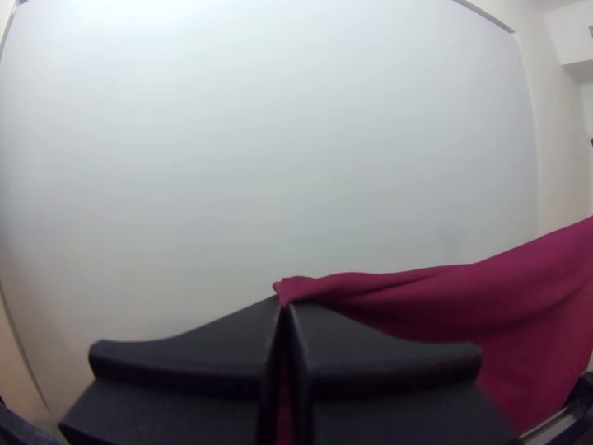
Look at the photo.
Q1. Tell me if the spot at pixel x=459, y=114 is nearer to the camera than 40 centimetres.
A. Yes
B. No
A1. B. No

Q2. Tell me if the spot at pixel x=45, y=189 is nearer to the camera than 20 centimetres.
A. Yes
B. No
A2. B. No

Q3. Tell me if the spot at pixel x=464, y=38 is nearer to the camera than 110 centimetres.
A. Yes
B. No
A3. A. Yes

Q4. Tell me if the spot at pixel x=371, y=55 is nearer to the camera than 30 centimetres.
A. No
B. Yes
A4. A. No

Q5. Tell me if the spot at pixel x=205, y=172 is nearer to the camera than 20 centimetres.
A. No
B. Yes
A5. A. No

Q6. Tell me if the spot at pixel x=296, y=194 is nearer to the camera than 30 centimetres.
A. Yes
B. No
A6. B. No

